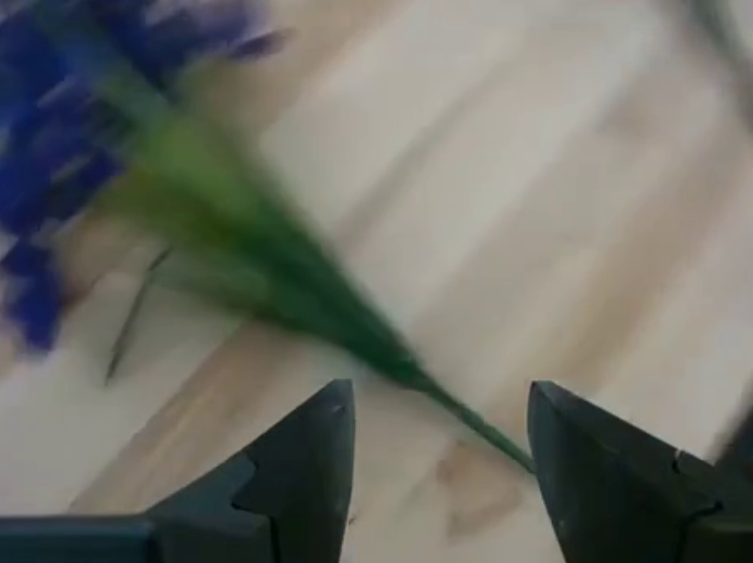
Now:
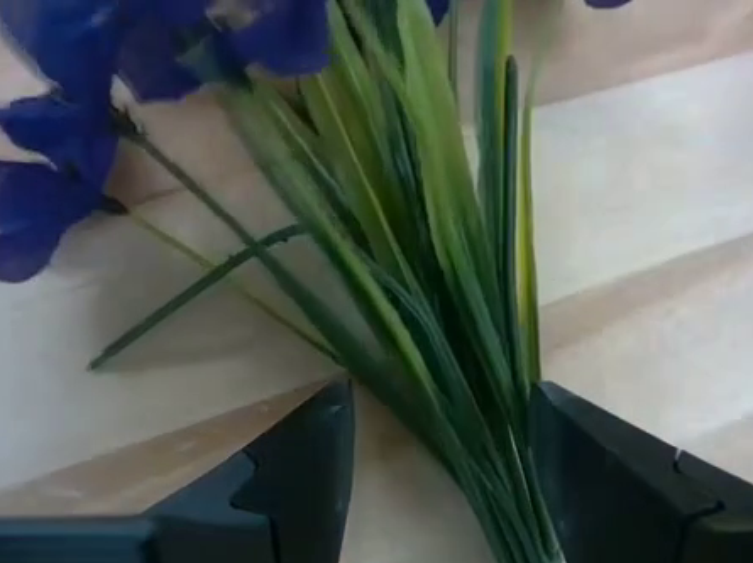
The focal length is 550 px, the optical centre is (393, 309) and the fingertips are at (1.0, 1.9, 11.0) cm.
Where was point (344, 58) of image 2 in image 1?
[140, 161]
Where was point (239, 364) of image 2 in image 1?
[194, 340]
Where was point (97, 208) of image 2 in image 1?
[68, 298]
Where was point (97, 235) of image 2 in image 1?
[76, 314]
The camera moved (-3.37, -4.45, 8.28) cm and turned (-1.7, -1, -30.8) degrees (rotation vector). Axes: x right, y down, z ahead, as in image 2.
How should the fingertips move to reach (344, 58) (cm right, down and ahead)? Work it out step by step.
In image 1: (140, 161)
Lens distortion: small
With the camera's turn undone = (140, 161) rotated by (1.7, 1, 30.8) degrees = (264, 38)
Shift in x = 264 - 344 = -80 px
Pixels from centre = 264 - 393 = -129 px
Depth = (focal length * move right - pixels from centre * move ahead) / shift = (550 * (-3.37) - (-129) * 8.28) / (-80) = (-1853.5 - (-1068.12)) / (-80) = -785.38 / (-80) = 9.8 cm
Right of the camera = (x - centre x) * depth / focal length = (344 - 393) * 9.8 / 550 = -0.9 cm
Down from the camera = (y - centre y) * depth / focal length = (58 - 309) * 9.8 / 550 = -4.5 cm
From the fingertips = (right, down, depth) - fingertips = (-0.9, -4.5, 9.8) - (1.0, 1.9, 11.0) = (-1.9, -6.4, -1.2) cm
Between the fingers? no
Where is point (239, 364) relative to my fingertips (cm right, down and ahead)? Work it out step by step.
In image 1: (194, 340)
Lens distortion: small
With the camera's turn undone = (194, 340) rotated by (1.7, 1, 30.8) degrees = (220, 221)
Shift in y = 221 - 364 = -143 px
Pixels from centre = 221 - 309 = -88 px
Depth = (focal length * move down - pixels from centre * move ahead) / shift = (550 * (-4.45) - (-88) * 8.28) / (-143) = (-2447.5 - (-728.64)) / (-143) = -1718.86 / (-143) = 12.0 cm
Right of the camera = (x - centre x) * depth / focal length = (239 - 393) * 12.0 / 550 = -3.4 cm
Down from the camera = (y - centre y) * depth / focal length = (364 - 309) * 12.0 / 550 = 1.2 cm
From the fingertips = (right, down, depth) - fingertips = (-3.4, 1.2, 12.0) - (1.0, 1.9, 11.0) = (-4.4, -0.7, 1.0) cm
Between the fingers? maybe
